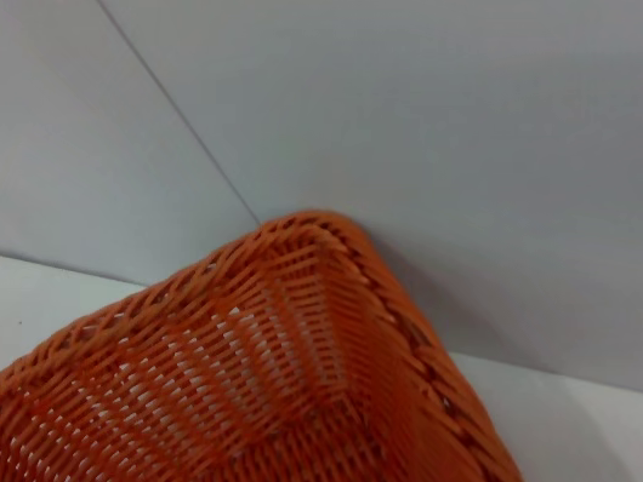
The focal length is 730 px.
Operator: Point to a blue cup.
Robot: I can't see the blue cup here.
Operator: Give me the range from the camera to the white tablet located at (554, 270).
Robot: This image doesn't seem to have a white tablet in it.
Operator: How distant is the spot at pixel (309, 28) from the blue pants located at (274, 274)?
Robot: This photo doesn't show any blue pants.
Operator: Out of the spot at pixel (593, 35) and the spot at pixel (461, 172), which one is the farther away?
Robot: the spot at pixel (461, 172)
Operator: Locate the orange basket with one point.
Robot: (259, 405)
